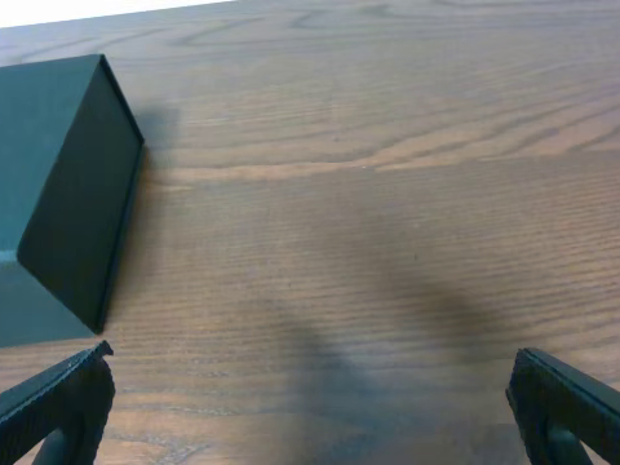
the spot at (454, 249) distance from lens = 26.3 cm
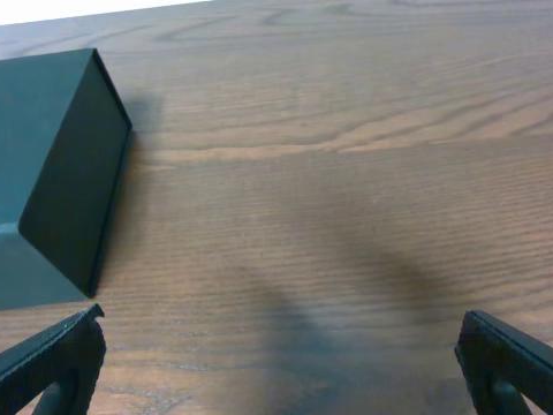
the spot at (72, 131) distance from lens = 24.8 cm
